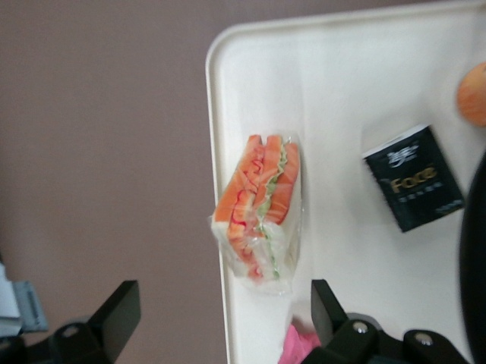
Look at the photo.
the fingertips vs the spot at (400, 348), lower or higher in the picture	higher
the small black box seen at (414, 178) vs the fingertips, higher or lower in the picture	higher
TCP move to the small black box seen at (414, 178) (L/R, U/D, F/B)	right: 13.9 cm, up: 4.7 cm and forward: 7.8 cm
